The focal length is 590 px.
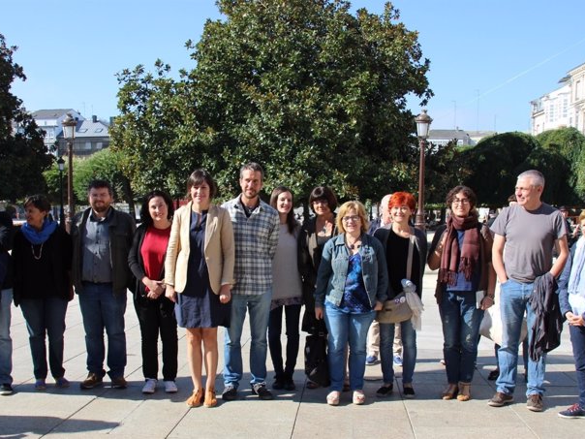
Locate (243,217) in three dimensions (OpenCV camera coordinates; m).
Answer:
(-0.39, -0.02, 4.73)

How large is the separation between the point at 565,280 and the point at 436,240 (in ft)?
3.41

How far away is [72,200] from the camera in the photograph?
794 inches

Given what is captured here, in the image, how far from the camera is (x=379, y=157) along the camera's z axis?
18648mm

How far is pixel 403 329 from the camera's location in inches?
194

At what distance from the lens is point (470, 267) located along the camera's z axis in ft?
15.3

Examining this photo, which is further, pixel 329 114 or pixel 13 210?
pixel 13 210

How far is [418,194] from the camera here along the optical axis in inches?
685

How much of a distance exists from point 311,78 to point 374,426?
1482 centimetres

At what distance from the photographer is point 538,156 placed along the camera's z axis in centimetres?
3180

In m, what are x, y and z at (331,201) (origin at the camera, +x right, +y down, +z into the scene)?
(0.33, -0.16, 5.06)

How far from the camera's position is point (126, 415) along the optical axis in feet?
14.3

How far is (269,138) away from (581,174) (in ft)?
48.5

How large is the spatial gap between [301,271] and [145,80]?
51.8 ft

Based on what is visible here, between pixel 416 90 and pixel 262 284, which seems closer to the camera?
pixel 262 284

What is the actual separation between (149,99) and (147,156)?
1824 mm

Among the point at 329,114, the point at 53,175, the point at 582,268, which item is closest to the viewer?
the point at 582,268

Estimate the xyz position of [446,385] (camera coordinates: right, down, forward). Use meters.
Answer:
(1.37, 1.47, 5.28)

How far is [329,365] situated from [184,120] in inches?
562

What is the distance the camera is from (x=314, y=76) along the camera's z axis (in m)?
17.8

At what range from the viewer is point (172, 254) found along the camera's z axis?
4.58 m

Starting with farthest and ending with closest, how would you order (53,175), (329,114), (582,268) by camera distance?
(53,175), (329,114), (582,268)
